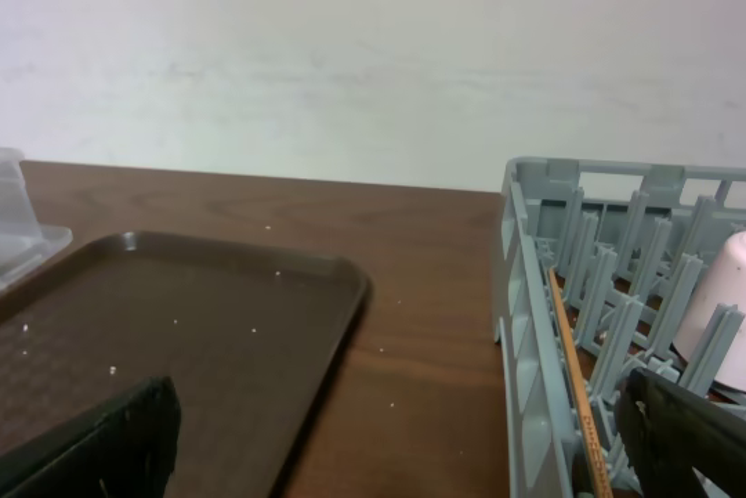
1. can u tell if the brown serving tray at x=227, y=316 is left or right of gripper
left
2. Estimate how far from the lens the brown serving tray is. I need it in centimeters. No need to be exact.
38
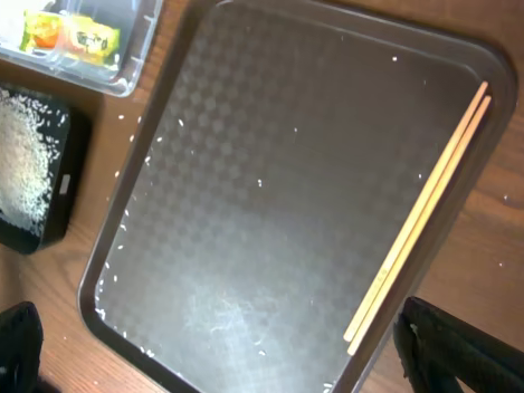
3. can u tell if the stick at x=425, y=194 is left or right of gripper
right
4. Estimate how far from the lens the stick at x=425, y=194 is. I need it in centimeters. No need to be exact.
30
